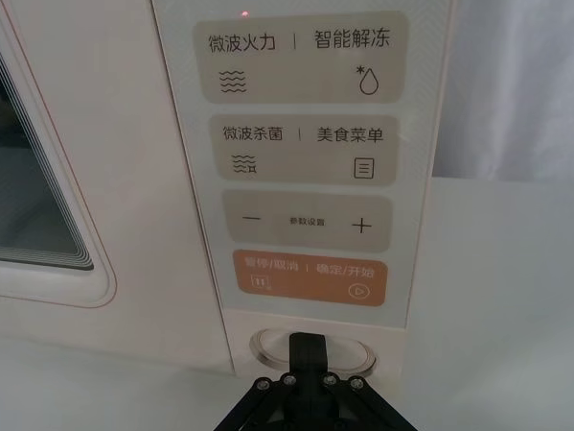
### Of pixel (530, 176) and pixel (366, 131), which has the smaller depth?
pixel (366, 131)

### How far is it from pixel (298, 177) over to pixel (319, 108)? In inches, please. Roughly is fine. Number only.
1

### Give me the range from the camera to pixel (384, 216). In inches, please. Roughly is fine. Number only.
5

### From where this photo was taken, how far away is pixel (319, 108)? In inches, please. Roughly is fine. Number only.
4

### What's the z-distance of pixel (298, 177) from the camera? In inches, please. Roughly is fine. Number only.
5

### How do pixel (317, 129) and pixel (111, 145) compare, which is closer to the camera?
pixel (317, 129)

